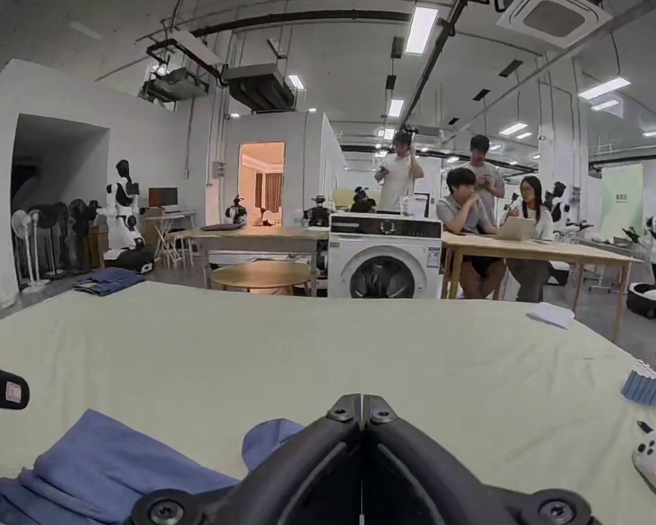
range to pixel column 290, row 140 (m): 6.0
which farther pixel column 197, row 279 or pixel column 539, row 330: pixel column 197, row 279
pixel column 308, row 67 depth (m): 7.0
